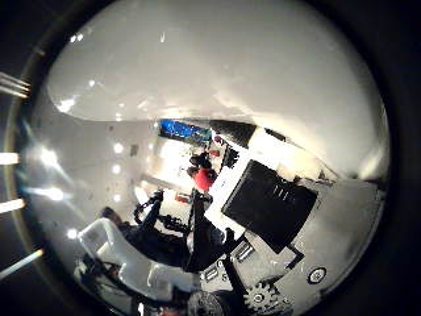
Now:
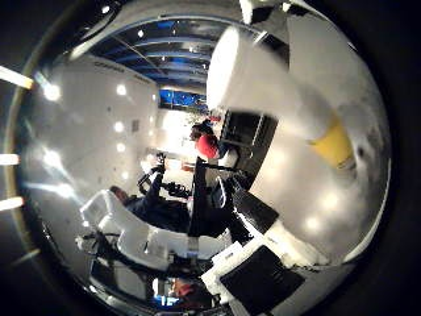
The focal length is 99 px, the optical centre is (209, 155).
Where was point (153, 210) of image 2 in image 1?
[148, 241]
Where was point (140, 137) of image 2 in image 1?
[137, 162]
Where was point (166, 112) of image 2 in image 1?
[165, 141]
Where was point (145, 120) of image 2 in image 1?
[144, 146]
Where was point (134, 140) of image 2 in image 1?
[131, 164]
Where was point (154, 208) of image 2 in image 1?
[149, 240]
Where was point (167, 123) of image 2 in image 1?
[166, 151]
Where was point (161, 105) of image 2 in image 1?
[161, 134]
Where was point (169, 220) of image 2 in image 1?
[165, 253]
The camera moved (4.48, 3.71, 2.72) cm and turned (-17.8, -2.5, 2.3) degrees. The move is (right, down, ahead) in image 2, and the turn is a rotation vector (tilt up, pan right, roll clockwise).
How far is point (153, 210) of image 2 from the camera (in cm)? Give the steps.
Same point in image 1: (148, 241)
Lens distortion: too large to triangulate
Estimated depth: about 83.4 cm
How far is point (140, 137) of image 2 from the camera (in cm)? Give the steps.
Same point in image 1: (137, 162)
Lens distortion: too large to triangulate
Estimated depth: about 407.5 cm
